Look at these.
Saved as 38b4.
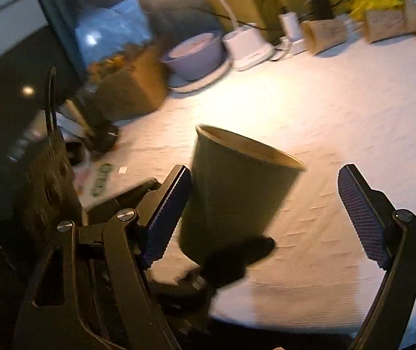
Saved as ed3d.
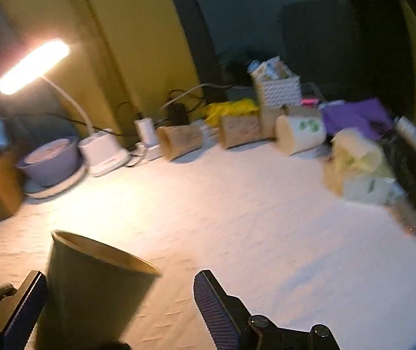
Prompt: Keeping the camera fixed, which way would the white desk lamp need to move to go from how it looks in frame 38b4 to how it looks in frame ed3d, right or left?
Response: Left

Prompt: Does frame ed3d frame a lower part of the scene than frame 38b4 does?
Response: No

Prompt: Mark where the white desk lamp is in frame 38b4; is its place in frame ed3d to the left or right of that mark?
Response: Left

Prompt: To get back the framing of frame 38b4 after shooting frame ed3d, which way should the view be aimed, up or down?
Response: Down

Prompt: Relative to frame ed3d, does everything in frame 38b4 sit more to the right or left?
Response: Right

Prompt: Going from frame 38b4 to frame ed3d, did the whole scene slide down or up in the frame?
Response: Down

